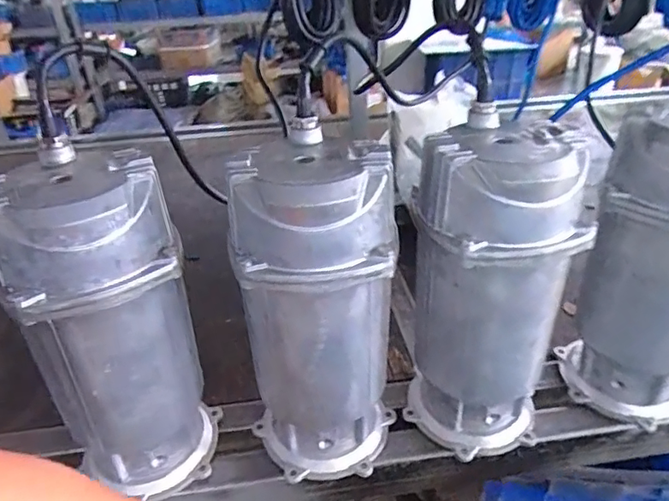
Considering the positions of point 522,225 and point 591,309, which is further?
point 591,309

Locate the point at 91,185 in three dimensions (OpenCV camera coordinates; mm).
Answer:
(-168, -45, 362)

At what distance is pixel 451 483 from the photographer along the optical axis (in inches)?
21.42

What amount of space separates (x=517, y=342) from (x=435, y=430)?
0.156 m

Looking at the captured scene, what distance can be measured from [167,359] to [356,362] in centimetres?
15.4

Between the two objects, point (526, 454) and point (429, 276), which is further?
point (526, 454)

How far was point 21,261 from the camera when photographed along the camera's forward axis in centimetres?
34.3

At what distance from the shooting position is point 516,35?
716 mm

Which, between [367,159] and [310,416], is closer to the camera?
[367,159]

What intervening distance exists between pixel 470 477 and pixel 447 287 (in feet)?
0.787

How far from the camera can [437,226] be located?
408mm

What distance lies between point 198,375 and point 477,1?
1.871 ft

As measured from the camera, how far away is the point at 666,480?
36.14 inches

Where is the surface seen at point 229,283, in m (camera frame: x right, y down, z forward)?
(-0.167, 0.053, 0.835)

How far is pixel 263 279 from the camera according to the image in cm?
37.0

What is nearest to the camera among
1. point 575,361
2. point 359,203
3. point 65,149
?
point 359,203

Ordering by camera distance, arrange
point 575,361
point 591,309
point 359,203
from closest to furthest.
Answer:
1. point 359,203
2. point 591,309
3. point 575,361

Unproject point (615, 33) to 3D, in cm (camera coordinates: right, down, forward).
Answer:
(38.0, -29.4, 70.8)

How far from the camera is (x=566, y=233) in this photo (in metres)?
0.389

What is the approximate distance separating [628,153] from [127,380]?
45.0 centimetres

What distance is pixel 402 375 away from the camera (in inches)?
23.64

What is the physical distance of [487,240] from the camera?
38.5cm

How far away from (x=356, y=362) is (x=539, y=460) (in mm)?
259
